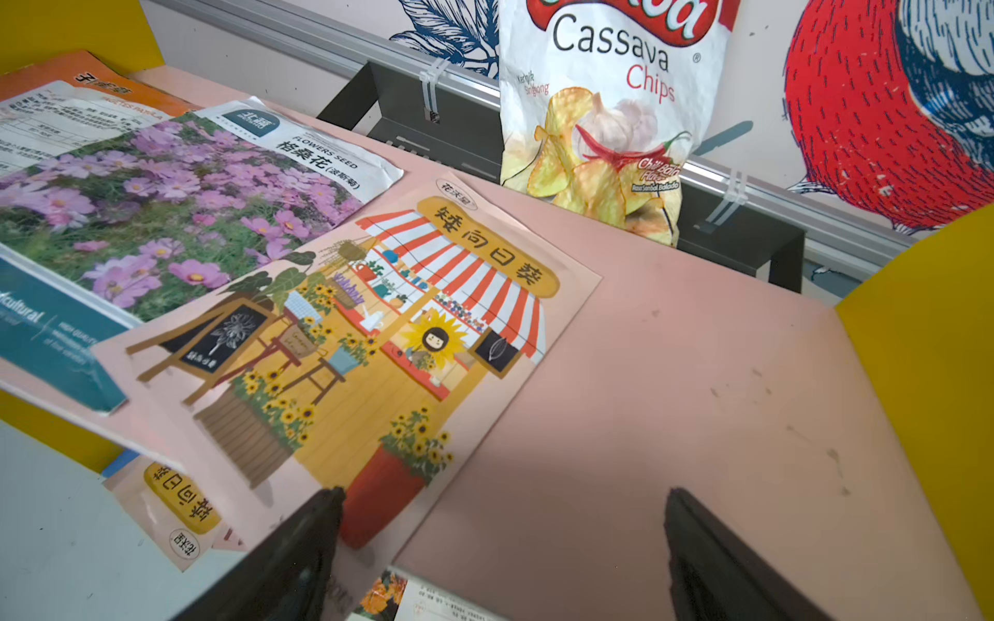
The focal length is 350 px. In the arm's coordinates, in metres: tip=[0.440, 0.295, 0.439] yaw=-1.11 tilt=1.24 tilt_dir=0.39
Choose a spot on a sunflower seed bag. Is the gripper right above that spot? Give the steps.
Sunflower seed bag: at (376, 345)
Spot straight below the gripper: (488, 523)
Gap right in the picture ≈ -0.047 m
Gap up in the picture ≈ 0.054 m
Picture right, in the arm's axes = (cos(yaw), sin(yaw)) = (cos(-1.11), sin(-1.11)) = (0.445, -0.896)
Picture up, in the arm's axes = (-sin(yaw), cos(yaw)) = (0.896, 0.445)
Move = gap right × picture right + gap up × picture up = -0.047 × (0.445, -0.896) + 0.054 × (0.896, 0.445) = (0.027, 0.066) m
Goal = tip + move = (0.440, 0.295) + (0.027, 0.066) = (0.467, 0.361) m
Length of the move = √(0.027² + 0.066²) = 0.071 m
Lined up (within 0.02 m)? 0.071 ≥ 0.02, so no
